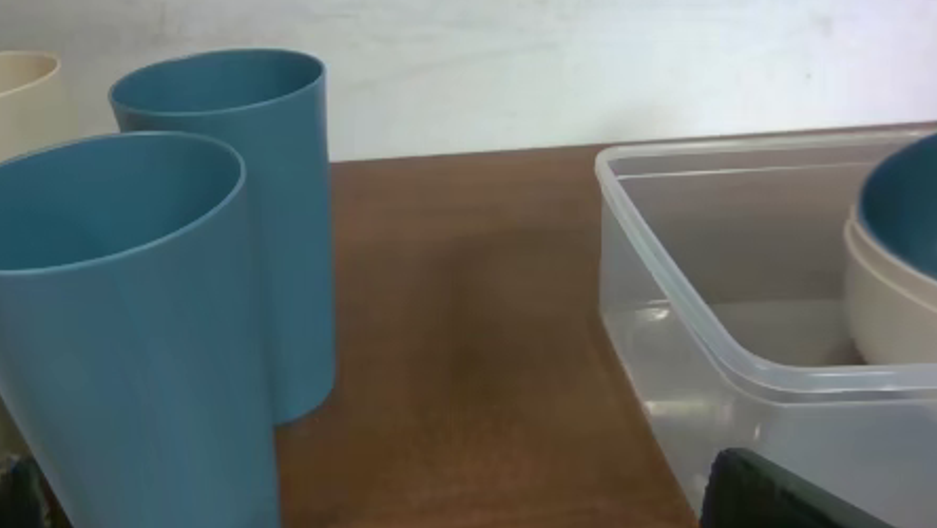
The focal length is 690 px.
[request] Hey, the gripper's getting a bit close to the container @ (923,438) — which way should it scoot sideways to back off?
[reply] left
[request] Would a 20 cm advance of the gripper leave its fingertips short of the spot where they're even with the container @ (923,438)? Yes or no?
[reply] no
